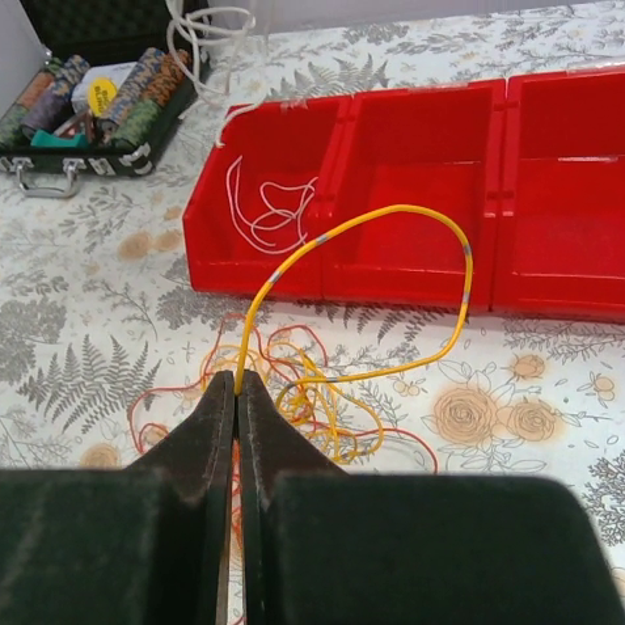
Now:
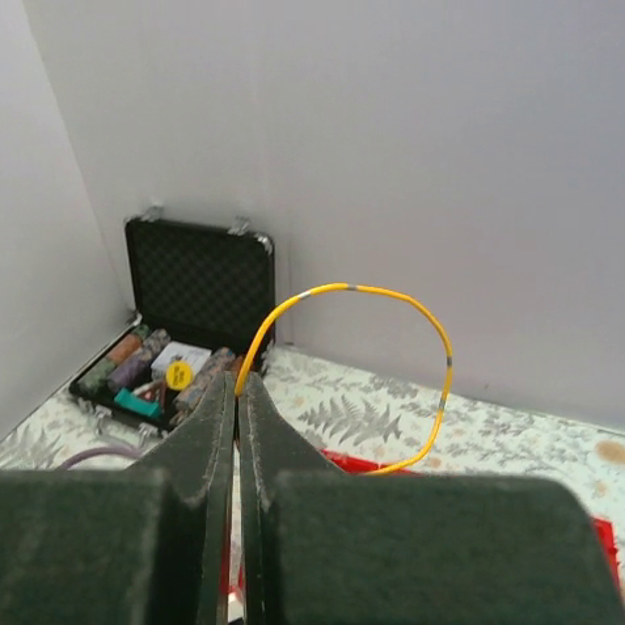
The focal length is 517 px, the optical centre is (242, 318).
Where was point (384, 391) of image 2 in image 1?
[363, 41]
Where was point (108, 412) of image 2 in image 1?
[26, 160]
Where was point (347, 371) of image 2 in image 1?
[313, 35]
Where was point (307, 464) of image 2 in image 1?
on the gripper
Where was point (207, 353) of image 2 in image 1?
[133, 64]
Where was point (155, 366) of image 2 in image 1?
[75, 98]
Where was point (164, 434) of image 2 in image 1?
[91, 161]
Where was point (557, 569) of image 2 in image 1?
on the gripper
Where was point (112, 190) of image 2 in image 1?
out of view
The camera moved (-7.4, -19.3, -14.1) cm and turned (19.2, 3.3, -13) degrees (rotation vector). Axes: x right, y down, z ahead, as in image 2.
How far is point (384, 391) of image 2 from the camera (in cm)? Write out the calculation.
In image 1: (363, 41)
Lens distortion: small
With the camera's turn undone = (363, 41) rotated by (-19.2, -3.3, 13) degrees = (356, 263)
Disparity in y = 263 - 391 = -128 px
Pixels from centre = 263 - 318 = -55 px
Depth = (focal length * move down - pixels from centre * move ahead) / disparity = (517 * (-19.3) - (-55) * (-14.1)) / (-128) = (-9978.1 - 775.5) / (-128) = -10753.6 / (-128) = 84.0 cm
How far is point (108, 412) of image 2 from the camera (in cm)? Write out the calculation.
In image 1: (26, 160)
Lens distortion: small
With the camera's turn undone = (26, 160) rotated by (-19.2, -3.3, 13) degrees = (25, 289)
Disparity in y = 289 - 412 = -123 px
Pixels from centre = 289 - 318 = -29 px
Depth = (focal length * move down - pixels from centre * move ahead) / disparity = (517 * (-19.3) - (-29) * (-14.1)) / (-123) = (-9978.1 - 408.9) / (-123) = -10387 / (-123) = 84.4 cm
